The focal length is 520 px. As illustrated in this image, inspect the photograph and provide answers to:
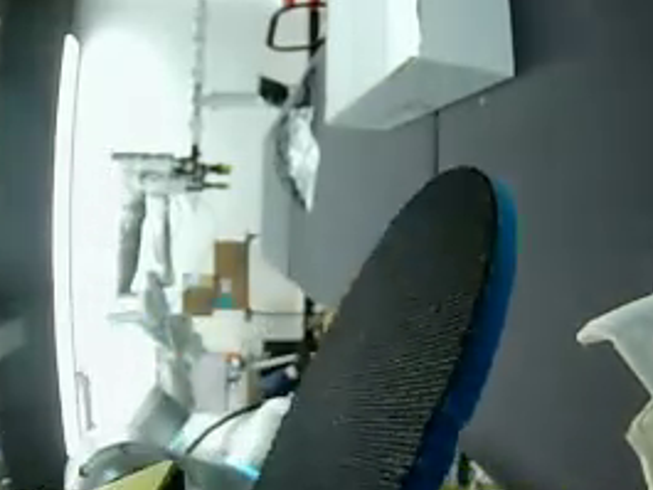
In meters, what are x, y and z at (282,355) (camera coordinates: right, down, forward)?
(-0.395, 0.992, 4.609)

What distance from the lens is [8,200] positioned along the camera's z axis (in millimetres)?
4226

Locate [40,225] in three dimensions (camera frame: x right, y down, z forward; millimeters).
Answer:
(-2631, -220, 4326)

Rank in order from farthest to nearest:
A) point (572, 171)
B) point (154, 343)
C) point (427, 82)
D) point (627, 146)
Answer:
point (154, 343) → point (427, 82) → point (572, 171) → point (627, 146)

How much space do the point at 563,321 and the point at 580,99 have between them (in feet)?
0.574

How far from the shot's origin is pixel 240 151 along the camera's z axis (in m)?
4.625

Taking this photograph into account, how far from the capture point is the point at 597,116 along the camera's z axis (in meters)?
0.344

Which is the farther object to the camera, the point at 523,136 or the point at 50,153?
the point at 50,153

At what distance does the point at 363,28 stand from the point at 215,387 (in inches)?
168.05

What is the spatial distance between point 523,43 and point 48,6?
526.8 cm

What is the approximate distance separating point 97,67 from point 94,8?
26.39 inches

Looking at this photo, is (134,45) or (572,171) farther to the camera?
(134,45)

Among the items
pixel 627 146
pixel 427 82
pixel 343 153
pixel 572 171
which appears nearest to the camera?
pixel 627 146

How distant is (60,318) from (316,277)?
400.6 cm

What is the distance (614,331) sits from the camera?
12.5 centimetres

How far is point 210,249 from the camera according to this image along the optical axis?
4.600 metres

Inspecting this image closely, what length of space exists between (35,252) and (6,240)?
32.8 centimetres

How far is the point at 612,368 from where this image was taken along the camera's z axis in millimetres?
322

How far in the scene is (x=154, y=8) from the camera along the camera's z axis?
4.640 meters

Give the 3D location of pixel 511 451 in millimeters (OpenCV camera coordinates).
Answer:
(177, 190, 441)

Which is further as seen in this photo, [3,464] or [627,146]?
[3,464]

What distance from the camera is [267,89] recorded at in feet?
9.155

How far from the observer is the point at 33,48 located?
422.6 cm
